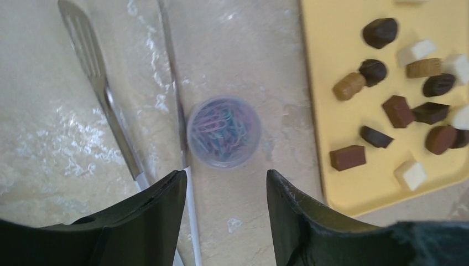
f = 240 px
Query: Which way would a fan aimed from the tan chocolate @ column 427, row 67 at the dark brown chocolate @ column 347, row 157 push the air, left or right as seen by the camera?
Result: left
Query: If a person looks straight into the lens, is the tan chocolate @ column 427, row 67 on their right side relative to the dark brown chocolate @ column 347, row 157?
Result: no
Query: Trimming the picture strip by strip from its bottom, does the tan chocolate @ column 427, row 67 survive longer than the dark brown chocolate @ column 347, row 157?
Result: yes
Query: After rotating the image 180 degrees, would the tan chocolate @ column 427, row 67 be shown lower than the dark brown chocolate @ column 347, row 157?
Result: yes
